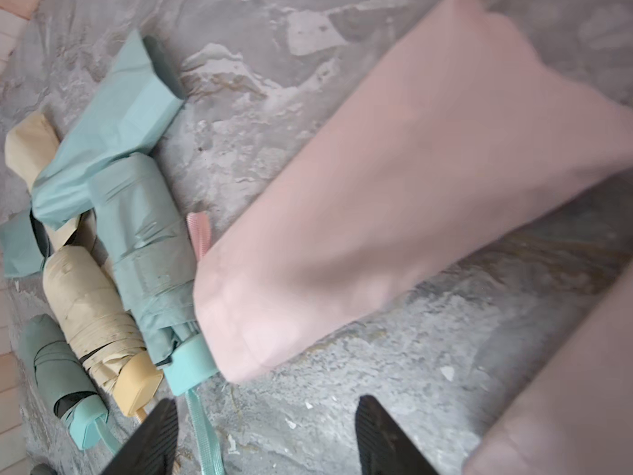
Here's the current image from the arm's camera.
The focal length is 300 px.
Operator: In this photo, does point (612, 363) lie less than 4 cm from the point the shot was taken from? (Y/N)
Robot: N.
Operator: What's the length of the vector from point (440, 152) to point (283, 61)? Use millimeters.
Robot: 113 mm.
